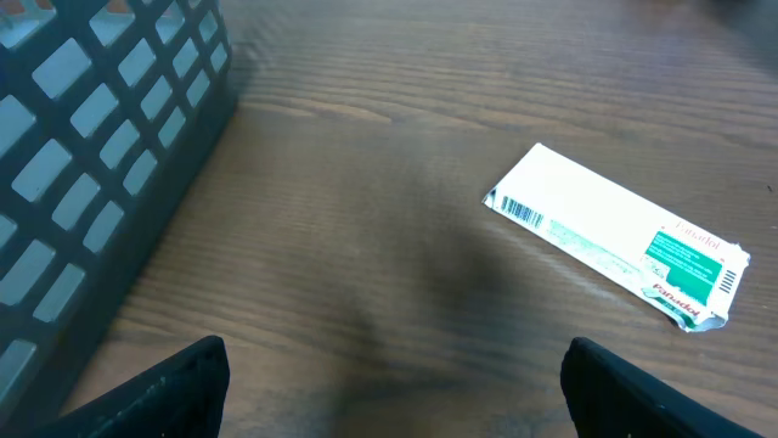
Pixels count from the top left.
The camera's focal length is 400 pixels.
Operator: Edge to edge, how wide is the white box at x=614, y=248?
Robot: It measures about 0.050 meters.
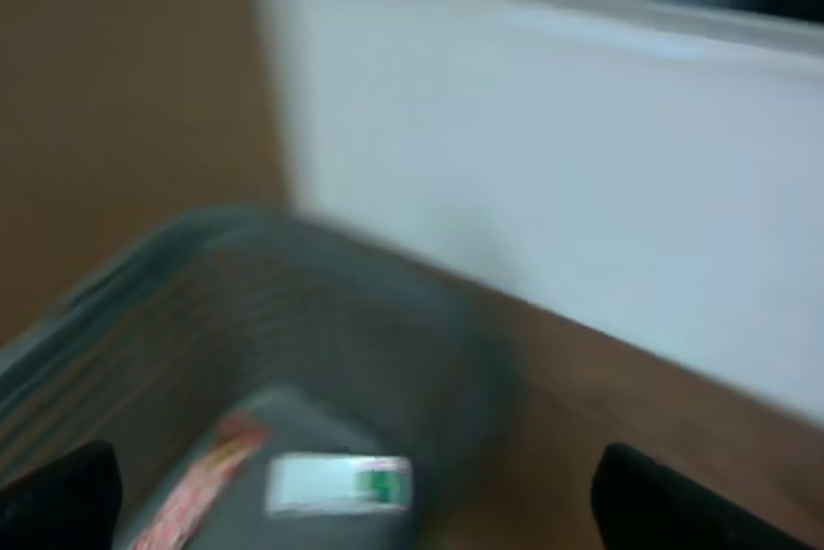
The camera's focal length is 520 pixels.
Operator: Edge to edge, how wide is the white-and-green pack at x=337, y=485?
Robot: It measures about 0.058 meters.
